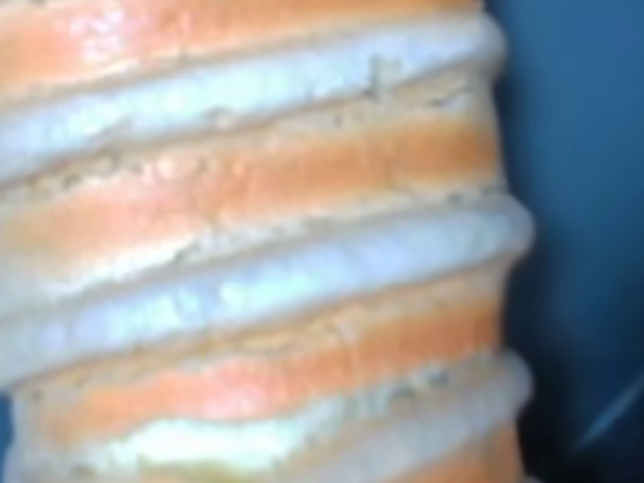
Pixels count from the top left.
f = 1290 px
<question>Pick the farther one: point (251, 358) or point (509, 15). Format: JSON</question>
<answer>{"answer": "point (509, 15)"}</answer>
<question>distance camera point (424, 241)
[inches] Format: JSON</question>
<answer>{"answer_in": 4.8}</answer>
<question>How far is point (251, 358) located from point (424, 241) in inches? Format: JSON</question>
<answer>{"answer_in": 0.8}</answer>
